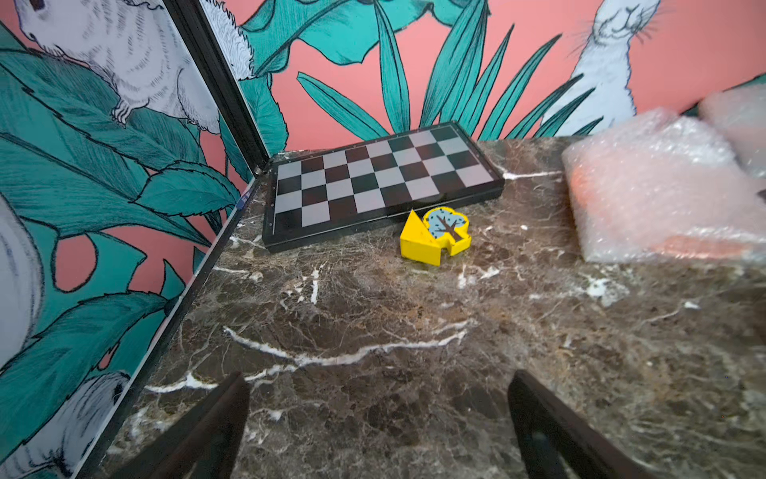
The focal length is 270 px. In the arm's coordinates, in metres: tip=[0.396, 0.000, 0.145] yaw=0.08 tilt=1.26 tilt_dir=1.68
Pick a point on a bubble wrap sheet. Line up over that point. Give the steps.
Bubble wrap sheet: pixel (663, 195)
Spot straight below the gripper: (396, 451)
Error right in the picture ≈ 0.260 m
Error up in the picture ≈ 0.167 m
Picture right, in the arm's axes = (cos(yaw), sin(yaw)) = (cos(0.08), sin(0.08)) = (0.997, 0.080)
Picture up, in the arm's axes = (-sin(yaw), cos(yaw)) = (-0.080, 0.997)
Move = error right × picture right + error up × picture up = 0.260 × (0.997, 0.080) + 0.167 × (-0.080, 0.997) = (0.246, 0.187) m
New position = tip + move = (0.396, 0.000) + (0.246, 0.187) = (0.642, 0.187) m
Distance to move = √(0.246² + 0.187²) = 0.309 m
Lined up before the move (within 0.02 m)? 0.309 ≥ 0.02, so no
